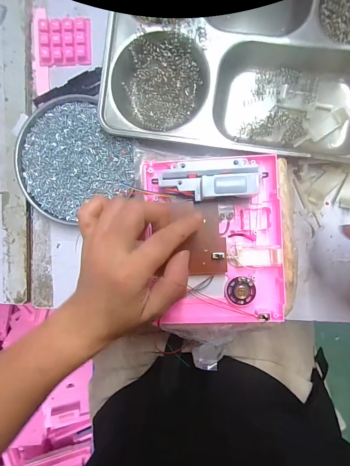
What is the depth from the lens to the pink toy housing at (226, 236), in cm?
26.0
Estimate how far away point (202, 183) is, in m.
0.239
